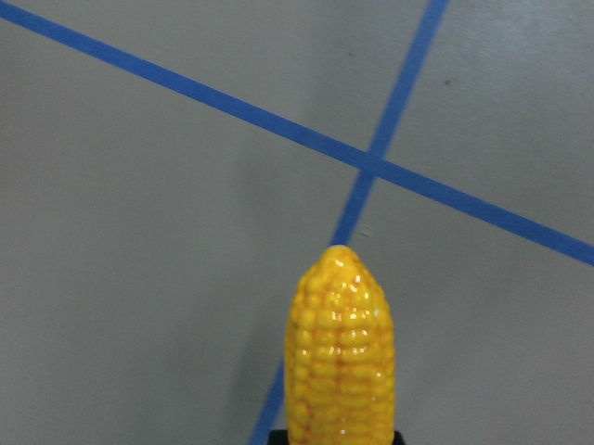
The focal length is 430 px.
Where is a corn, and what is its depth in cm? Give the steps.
Location: (339, 340)
Endpoints: (285, 345), (393, 345)
Apparent span = 393 - 285 = 108 px
Actual span ≈ 3.4 cm
Distance from the camera = focal length · actual span / apparent span = 430 · 3.4 / 108 = 13.5 cm
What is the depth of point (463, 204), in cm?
24.2
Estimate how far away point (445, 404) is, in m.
0.249
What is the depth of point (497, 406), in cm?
24.4
